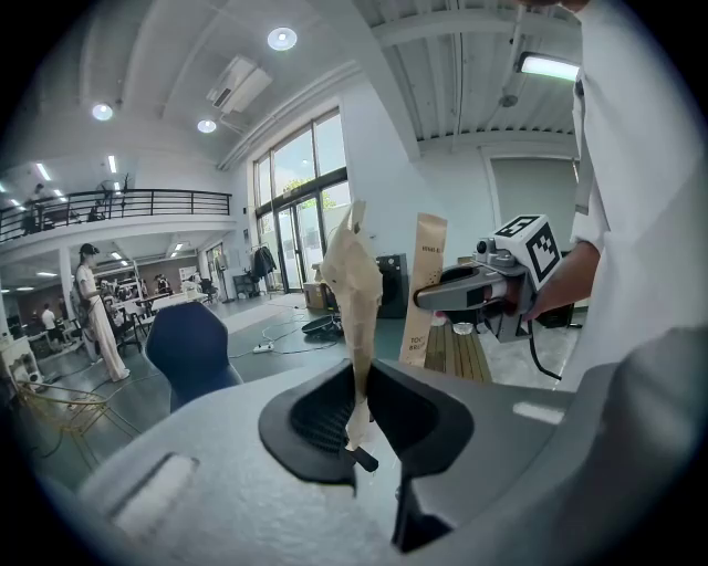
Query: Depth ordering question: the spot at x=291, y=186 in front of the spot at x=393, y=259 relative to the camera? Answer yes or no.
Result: No.
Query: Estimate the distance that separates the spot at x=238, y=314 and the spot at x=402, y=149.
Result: 14.9 ft.
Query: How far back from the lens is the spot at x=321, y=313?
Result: 9.0 ft.
